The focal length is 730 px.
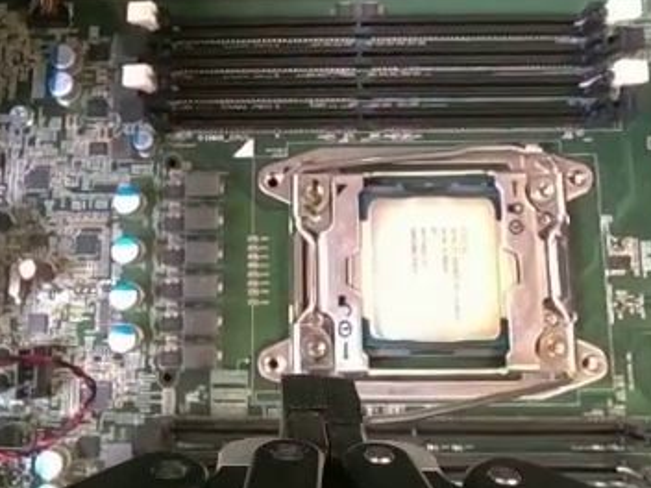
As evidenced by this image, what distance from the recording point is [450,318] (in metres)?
0.22

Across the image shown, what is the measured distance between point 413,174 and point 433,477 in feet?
0.40

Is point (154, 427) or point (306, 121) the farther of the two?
point (306, 121)

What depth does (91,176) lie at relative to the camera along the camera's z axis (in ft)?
0.74

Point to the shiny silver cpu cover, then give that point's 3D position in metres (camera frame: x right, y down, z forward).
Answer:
(317, 265), at (-0.003, 0.006, 0.221)

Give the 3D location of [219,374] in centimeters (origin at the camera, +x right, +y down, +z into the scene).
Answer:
(-3.2, 3.9, 22.1)

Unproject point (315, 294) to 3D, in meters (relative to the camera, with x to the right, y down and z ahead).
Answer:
(-0.003, 0.015, 0.220)

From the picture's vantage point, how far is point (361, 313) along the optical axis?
0.22 metres

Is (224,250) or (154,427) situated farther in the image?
(224,250)

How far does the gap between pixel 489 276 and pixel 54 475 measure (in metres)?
0.14

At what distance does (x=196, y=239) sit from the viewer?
0.718 ft

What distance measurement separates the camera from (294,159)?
22.7cm

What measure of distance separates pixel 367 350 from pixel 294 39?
3.91 inches

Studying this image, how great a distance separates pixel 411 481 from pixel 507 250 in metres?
0.12

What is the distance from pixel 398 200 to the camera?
0.728 ft

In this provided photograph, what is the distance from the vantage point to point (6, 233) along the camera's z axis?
0.728 feet

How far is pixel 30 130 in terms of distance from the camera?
22.5 cm
